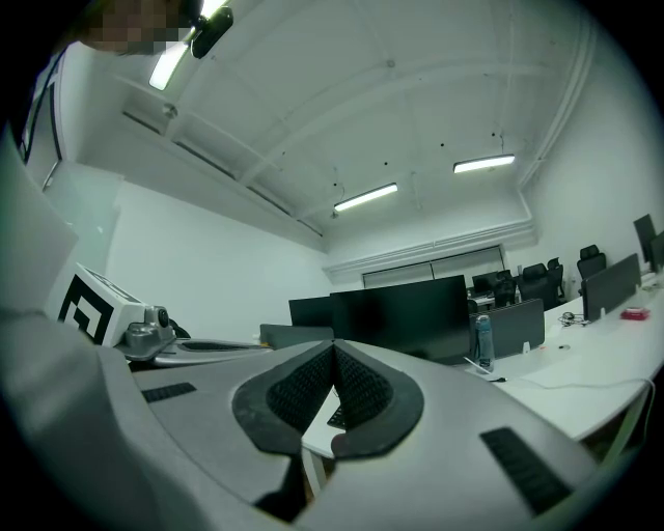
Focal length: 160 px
[INFO] front-most of the point at (274, 331), the point at (245, 290): point at (274, 331)
[INFO] the point at (297, 340) camera depth (m): 1.1
[INFO] farther object (the point at (425, 344) | the point at (473, 210)): point at (473, 210)
